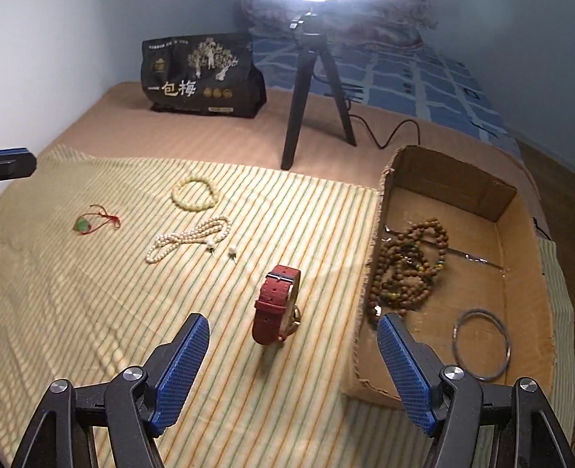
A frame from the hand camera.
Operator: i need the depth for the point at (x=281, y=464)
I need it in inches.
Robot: The camera is 5.8 in from the point at (x=281, y=464).
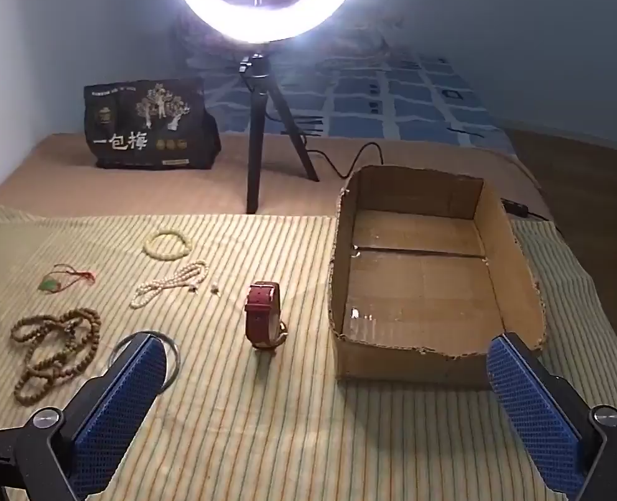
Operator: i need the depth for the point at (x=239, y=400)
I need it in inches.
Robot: The camera is 11.2 in from the point at (x=239, y=400).
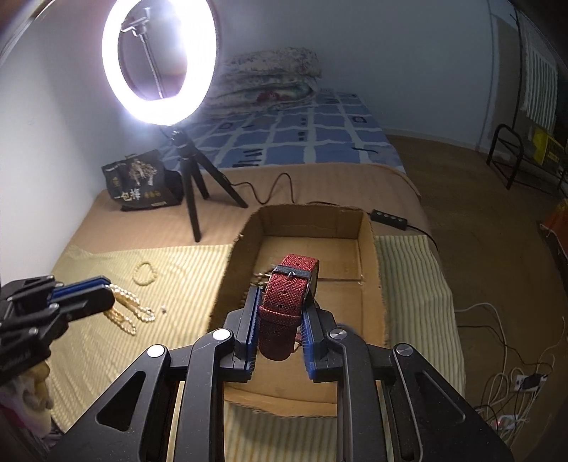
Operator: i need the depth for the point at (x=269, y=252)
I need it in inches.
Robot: The camera is 13.0 in from the point at (x=269, y=252).
